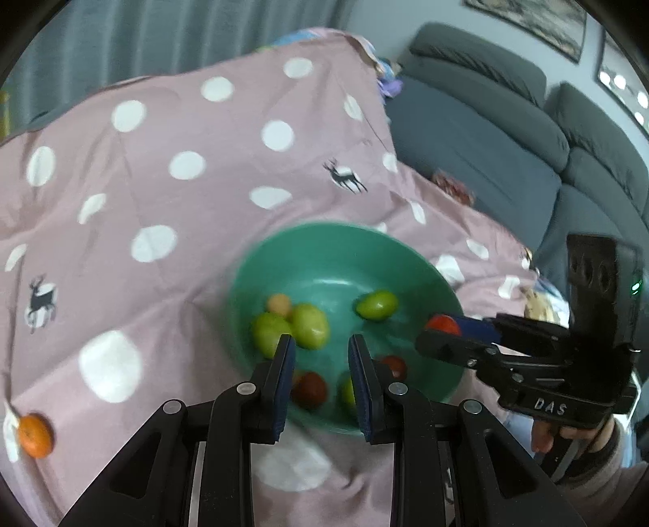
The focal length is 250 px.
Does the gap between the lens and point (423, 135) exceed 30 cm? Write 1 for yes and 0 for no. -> 1
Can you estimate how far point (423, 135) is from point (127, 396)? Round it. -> Around 81 cm.
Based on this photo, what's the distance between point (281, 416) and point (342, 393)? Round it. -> Best guess: 14 cm.
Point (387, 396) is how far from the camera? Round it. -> I'd say 8 cm.
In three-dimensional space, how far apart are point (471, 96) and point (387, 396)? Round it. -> About 96 cm apart.
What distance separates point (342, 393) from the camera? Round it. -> Somewhere near 21 cm.
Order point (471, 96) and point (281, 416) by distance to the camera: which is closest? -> Point (281, 416) is nearer the lens.
